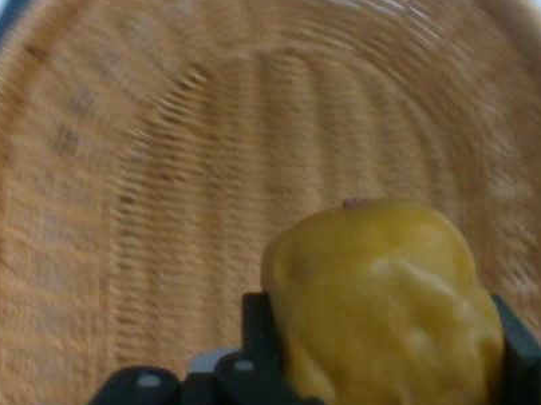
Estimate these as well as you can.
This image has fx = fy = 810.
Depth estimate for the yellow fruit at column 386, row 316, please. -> 14.9 cm
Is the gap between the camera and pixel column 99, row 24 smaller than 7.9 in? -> no
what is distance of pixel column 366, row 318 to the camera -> 14.9 cm
